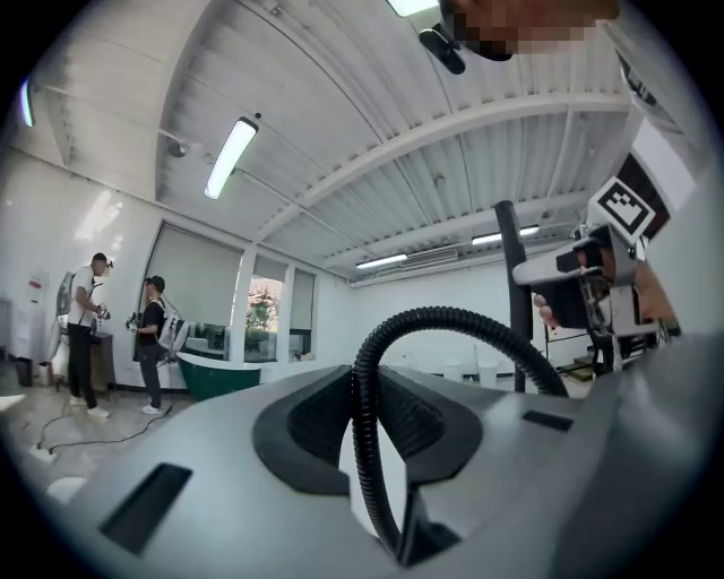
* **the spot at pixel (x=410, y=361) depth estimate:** 365.8 centimeters
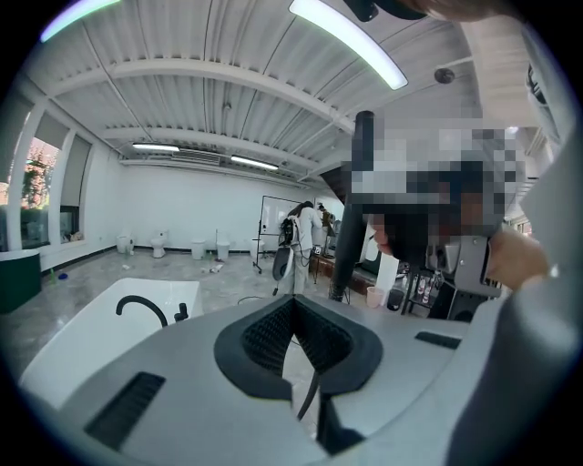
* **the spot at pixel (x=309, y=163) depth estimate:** 340.0 centimeters
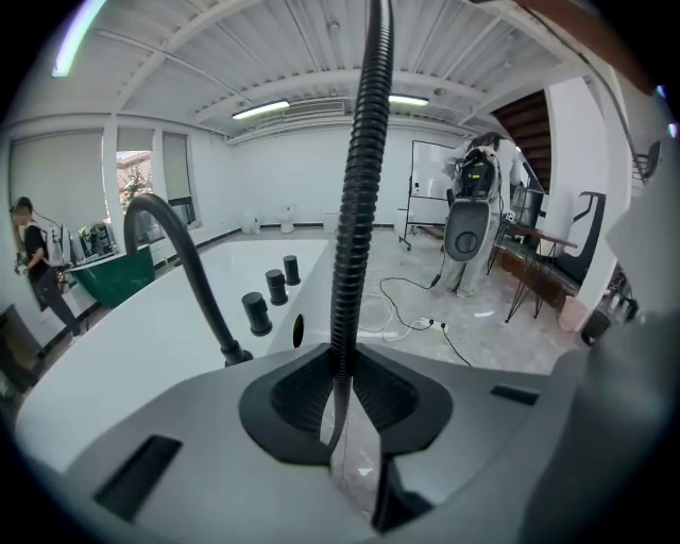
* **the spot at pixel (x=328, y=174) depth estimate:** 352.9 centimeters
